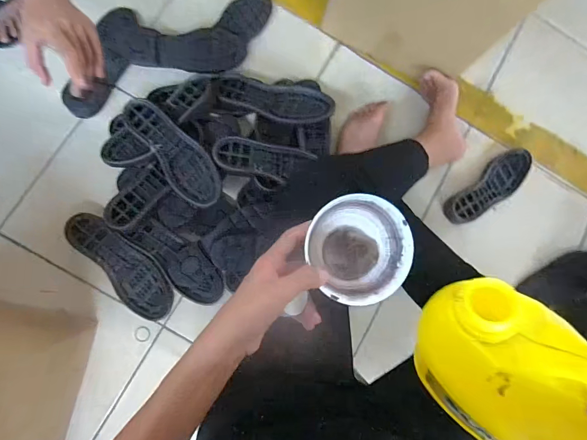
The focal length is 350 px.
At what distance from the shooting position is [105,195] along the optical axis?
79.1 centimetres

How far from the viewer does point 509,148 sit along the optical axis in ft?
2.977

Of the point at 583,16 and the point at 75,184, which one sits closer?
the point at 75,184

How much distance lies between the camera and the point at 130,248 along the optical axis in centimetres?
74.7

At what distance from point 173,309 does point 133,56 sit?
1.822 feet

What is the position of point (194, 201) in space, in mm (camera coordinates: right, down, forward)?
(-198, -37, 708)

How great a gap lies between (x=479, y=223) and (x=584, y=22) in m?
0.725

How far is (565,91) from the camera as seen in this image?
1.021 m

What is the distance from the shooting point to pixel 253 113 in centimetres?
81.0

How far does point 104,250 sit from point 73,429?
345mm

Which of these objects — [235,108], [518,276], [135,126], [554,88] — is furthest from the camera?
[554,88]

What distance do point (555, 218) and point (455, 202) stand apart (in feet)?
0.962

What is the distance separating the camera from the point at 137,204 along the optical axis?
28.79 inches

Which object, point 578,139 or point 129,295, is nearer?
point 129,295

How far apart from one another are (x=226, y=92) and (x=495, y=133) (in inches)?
28.05

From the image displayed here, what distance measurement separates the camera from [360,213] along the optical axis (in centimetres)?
41.2

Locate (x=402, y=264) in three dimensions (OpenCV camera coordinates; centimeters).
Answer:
(11.7, 4.8, 38.1)

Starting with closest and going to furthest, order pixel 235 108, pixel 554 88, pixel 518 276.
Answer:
pixel 235 108 → pixel 518 276 → pixel 554 88

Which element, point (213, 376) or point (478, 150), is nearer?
point (213, 376)

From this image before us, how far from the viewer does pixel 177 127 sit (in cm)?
73.7

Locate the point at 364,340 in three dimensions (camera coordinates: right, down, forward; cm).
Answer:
(16.3, 27.8, 81.6)

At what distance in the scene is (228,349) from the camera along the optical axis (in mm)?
325

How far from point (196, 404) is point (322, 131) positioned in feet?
2.065
